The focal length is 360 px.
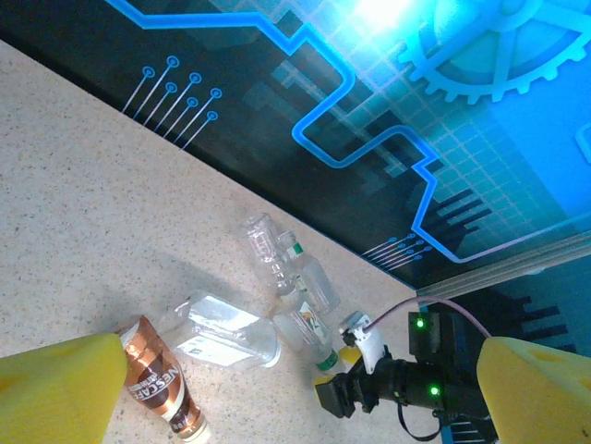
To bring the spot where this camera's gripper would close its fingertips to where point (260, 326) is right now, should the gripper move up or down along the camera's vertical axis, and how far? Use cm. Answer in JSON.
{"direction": "down", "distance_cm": 10.3}

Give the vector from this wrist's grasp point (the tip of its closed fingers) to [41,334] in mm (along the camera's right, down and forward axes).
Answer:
(-266, 83, 277)

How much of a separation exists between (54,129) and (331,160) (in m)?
0.428

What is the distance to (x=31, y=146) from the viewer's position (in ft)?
1.456

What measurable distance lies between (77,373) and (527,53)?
61.1cm

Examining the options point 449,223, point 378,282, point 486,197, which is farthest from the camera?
point 378,282

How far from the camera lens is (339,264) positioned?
2.642 ft

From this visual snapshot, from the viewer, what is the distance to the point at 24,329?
14.23 inches

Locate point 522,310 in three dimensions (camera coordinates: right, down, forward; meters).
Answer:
(0.538, 0.211, 0.845)

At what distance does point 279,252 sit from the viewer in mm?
585

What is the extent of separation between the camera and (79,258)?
0.428 metres

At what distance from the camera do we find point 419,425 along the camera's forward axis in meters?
0.753

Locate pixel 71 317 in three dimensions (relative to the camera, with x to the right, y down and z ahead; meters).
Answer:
(-0.248, 0.107, 0.395)

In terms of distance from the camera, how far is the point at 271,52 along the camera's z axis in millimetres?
496

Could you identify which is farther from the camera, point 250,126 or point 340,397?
point 250,126

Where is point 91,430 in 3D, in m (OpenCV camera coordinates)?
(-0.046, 0.047, 0.080)

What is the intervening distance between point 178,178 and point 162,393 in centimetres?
33.2

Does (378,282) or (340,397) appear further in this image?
(378,282)

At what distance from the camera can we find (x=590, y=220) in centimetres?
76.8

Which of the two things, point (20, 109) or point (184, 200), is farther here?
point (184, 200)

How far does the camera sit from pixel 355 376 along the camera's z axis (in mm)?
507

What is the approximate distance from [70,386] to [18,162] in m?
0.465

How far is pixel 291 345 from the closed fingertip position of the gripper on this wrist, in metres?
0.523

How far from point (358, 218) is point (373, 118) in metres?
0.261

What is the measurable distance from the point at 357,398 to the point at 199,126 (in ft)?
1.603

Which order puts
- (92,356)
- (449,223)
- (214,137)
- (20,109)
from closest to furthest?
(92,356) → (20,109) → (214,137) → (449,223)

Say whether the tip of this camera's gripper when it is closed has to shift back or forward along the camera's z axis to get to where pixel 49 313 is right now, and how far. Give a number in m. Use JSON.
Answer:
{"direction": "forward", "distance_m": 0.290}
